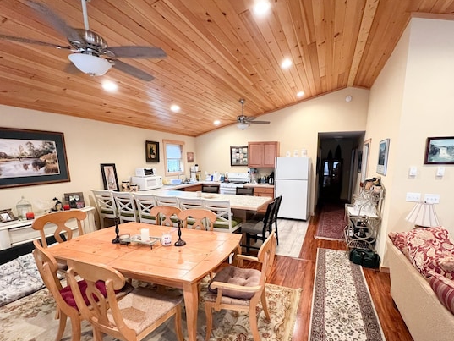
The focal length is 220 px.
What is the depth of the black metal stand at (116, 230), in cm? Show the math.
Endpoints: (117, 217), (115, 243)
Physical span ≈ 25.3 cm
Apparent span = √((117 − 115)² + (243 − 217)²) = 26 px
Distance from the camera = focal length × physical span / apparent span = 220 × 25.3 / 26 = 214.1 cm
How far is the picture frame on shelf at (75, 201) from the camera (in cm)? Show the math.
Endpoints: (63, 200), (84, 200)
Physical span ≈ 35.3 cm
Apparent span = 84 − 63 = 21 px
Distance from the camera = focal length × physical span / apparent span = 220 × 35.3 / 21 = 369.8 cm
